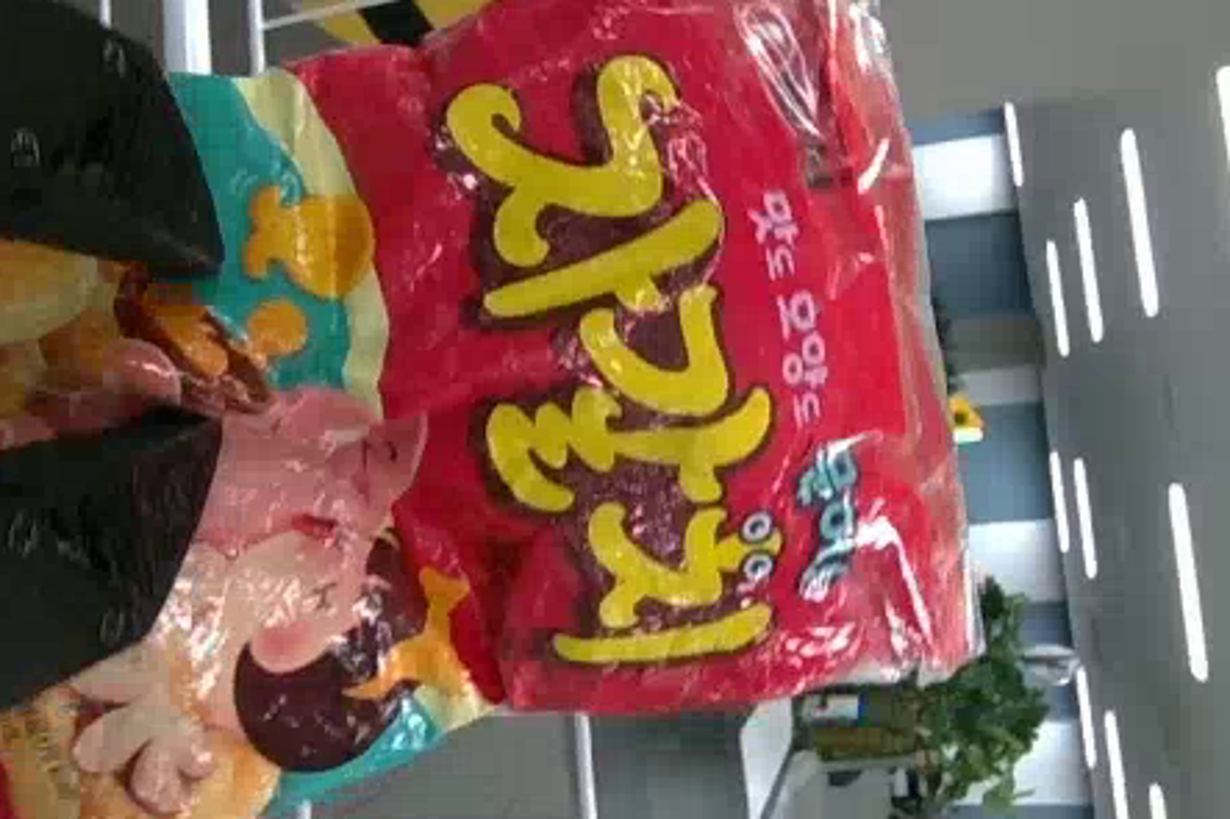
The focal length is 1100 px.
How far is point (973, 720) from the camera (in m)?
7.637
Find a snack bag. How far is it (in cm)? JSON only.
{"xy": [556, 342], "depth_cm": 19.9}
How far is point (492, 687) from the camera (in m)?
0.228
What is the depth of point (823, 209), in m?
0.208
